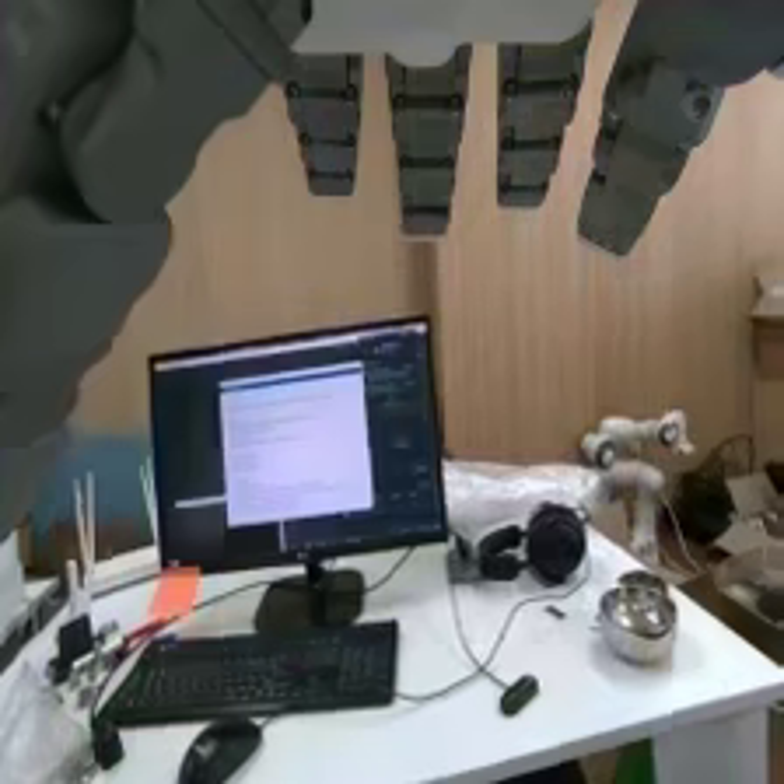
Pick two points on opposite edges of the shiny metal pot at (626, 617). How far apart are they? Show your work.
Actual size ≈ 10.5 cm
Opposite edges: (600, 617), (673, 617)
Size in pixels = 673 - 600 = 73 px
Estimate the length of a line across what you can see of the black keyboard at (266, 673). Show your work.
Actual size ≈ 43.4 cm
Opposite edges: (121, 686), (393, 663)
Size in pixels = sqrt((393 - 121)^2 + (686 - 663)^2) = 273 px
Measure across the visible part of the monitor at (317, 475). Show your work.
Actual size ≈ 53.3 cm
Opposite edges: (158, 492), (437, 464)
Size in pixels = sqrt((437 - 158)^2 + (492 - 464)^2) = 280 px
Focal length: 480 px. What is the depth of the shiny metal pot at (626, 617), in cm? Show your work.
Distance = focal length * actual size / size in pixels = 480 * 10.5 / 73 = 69.0 cm
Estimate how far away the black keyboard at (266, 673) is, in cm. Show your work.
Distance = focal length * actual size / size in pixels = 480 * 43.4 / 273 = 76.3 cm
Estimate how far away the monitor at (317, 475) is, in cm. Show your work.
Distance = focal length * actual size / size in pixels = 480 * 53.3 / 280 = 91.4 cm
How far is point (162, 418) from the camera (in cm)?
91.7
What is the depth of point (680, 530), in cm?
279.5
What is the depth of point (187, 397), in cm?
91.8
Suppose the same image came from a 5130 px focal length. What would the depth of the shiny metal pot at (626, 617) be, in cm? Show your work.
Distance = focal length * actual size / size in pixels = 5130 * 10.5 / 73 = 737.9 cm
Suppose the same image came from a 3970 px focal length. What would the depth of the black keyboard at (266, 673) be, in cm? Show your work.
Distance = focal length * actual size / size in pixels = 3970 * 43.4 / 273 = 631.1 cm
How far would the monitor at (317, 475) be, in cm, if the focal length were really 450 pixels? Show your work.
Distance = focal length * actual size / size in pixels = 450 * 53.3 / 280 = 85.7 cm
